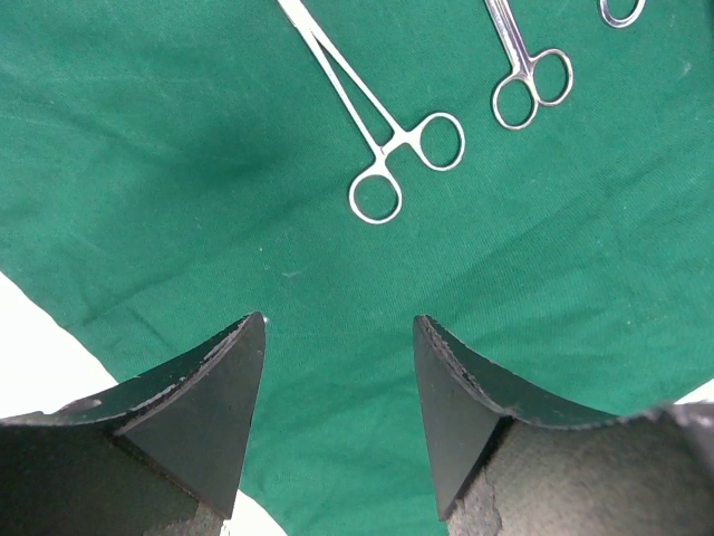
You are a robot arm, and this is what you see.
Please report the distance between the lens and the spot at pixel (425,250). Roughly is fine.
The distance from the camera to the spot at pixel (425,250) comes out to 25 centimeters.

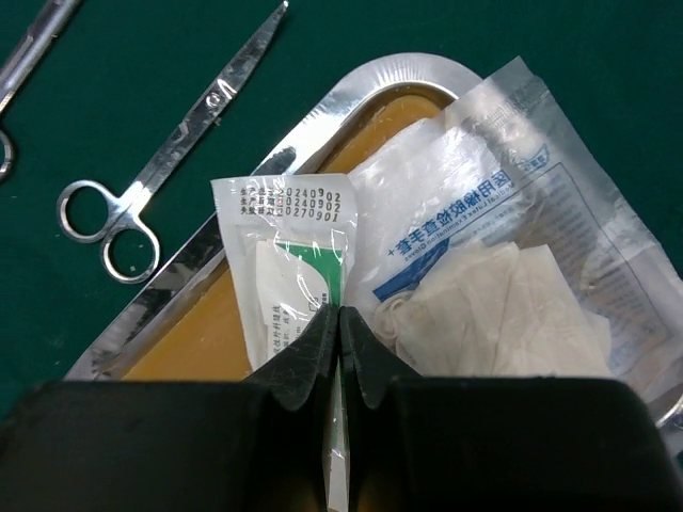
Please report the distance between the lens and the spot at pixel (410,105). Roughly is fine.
The distance from the camera to the spot at pixel (410,105) comes out to 16 centimeters.

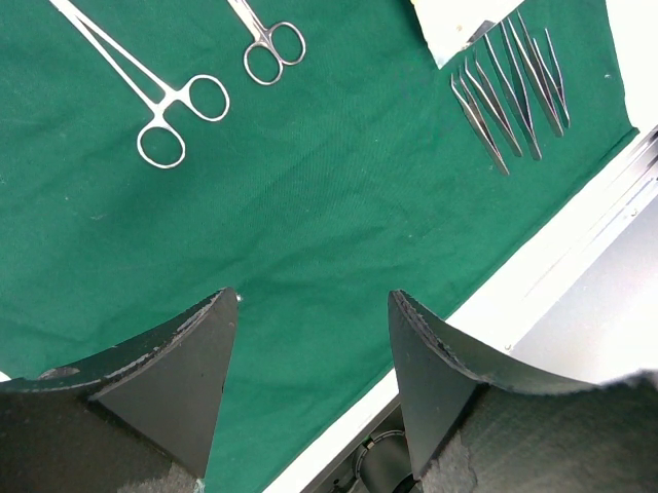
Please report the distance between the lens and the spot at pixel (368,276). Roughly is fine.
The distance from the camera to the spot at pixel (368,276) comes out to 36 centimeters.

